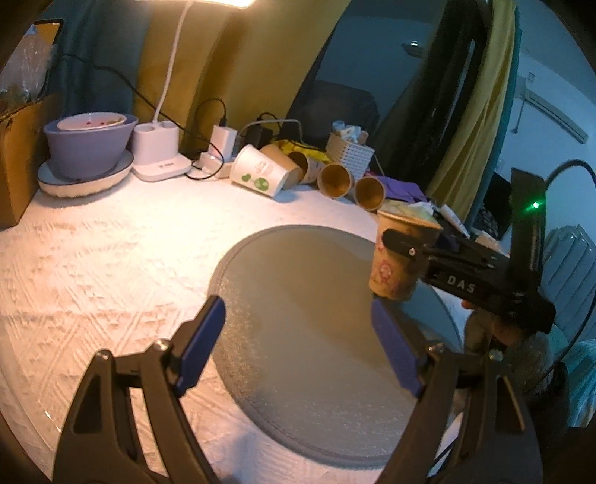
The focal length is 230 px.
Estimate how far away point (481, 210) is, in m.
1.37
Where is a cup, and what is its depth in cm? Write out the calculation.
Location: (253, 170)
Opposite edges: (249, 188), (268, 157)
Apparent span = √((268 − 249)² + (188 − 157)²) = 36 px
Real span ≈ 6.1 cm
Depth = focal length × real span ÷ apparent span = 230 × 6.1 ÷ 36 = 39.0 cm
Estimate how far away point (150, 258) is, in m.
0.19
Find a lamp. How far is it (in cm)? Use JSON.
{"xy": [158, 160], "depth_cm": 32.9}
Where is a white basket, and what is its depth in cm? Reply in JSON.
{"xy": [354, 157], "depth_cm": 55.1}
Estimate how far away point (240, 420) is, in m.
0.11
